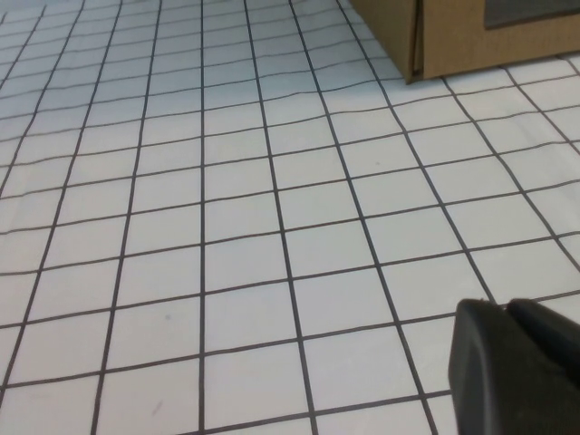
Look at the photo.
From the lens, pixel (241,37) is about 499 mm away.
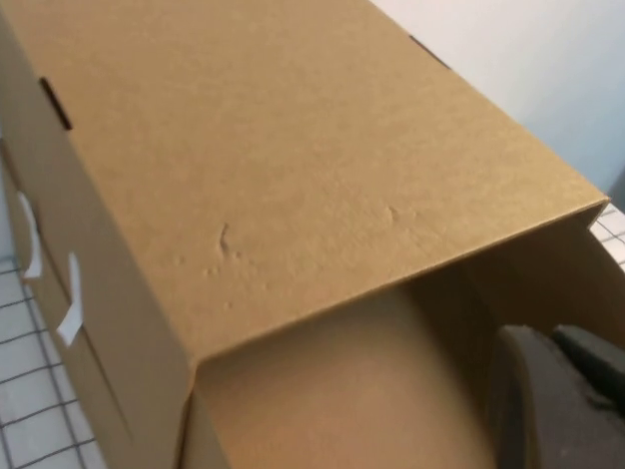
From the lens, pixel (125,161) is about 292 mm away.
